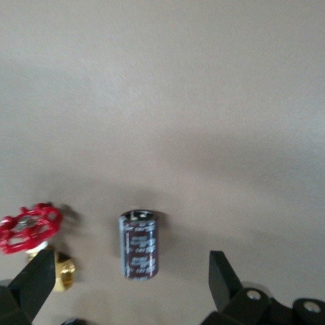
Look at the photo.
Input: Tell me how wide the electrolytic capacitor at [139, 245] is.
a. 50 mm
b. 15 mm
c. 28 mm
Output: c
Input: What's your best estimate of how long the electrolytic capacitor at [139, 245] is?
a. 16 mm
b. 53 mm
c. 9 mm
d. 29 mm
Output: b
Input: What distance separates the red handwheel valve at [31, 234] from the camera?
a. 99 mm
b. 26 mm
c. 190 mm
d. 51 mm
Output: c
